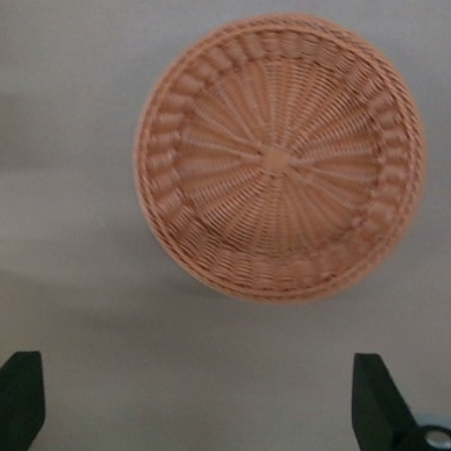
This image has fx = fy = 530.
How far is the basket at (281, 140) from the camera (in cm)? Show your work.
Physical size ≈ 29.0 cm
Opposite edges: (279, 14), (279, 302)
Size in the image = 302 - 14 = 288 px
Distance from the camera = focal length * physical size / size in the image = 530 * 29.0 / 288 = 53.4 cm
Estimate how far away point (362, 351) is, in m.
0.61
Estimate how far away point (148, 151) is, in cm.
54.3
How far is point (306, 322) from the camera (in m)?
0.61
